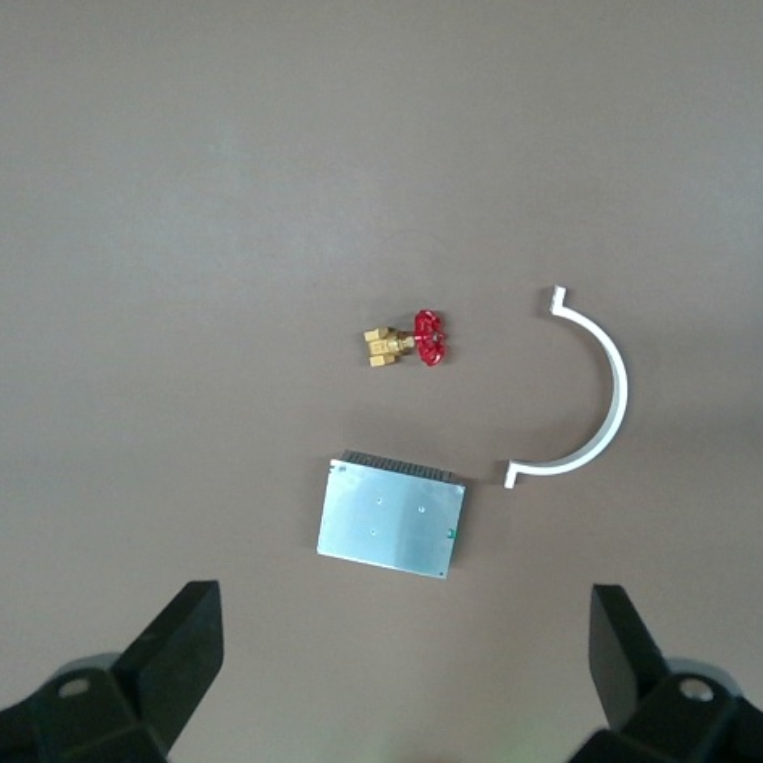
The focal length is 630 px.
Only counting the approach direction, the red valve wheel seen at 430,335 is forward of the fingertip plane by 40.9 cm.
